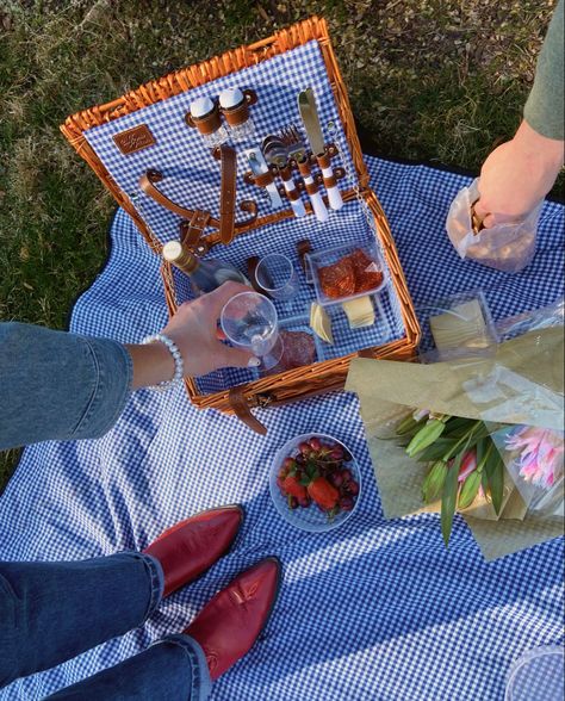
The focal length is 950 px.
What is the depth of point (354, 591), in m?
1.537
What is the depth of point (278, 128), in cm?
141.3
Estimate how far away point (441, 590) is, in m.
1.489
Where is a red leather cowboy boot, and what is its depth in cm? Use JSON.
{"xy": [236, 615], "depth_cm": 155.1}
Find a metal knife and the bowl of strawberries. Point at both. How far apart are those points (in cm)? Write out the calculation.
Metal knife: at (318, 144), depth ≈ 139.1 cm
Bowl of strawberries: at (315, 482), depth ≈ 152.5 cm
Offset across the image ≈ 51.3 cm
Depth offset = 152.5 - 139.1 = 13.4 cm
Distance = √(offset across the image² + depth offset²) = √(51.3² + 13.4²) = 53.0 cm
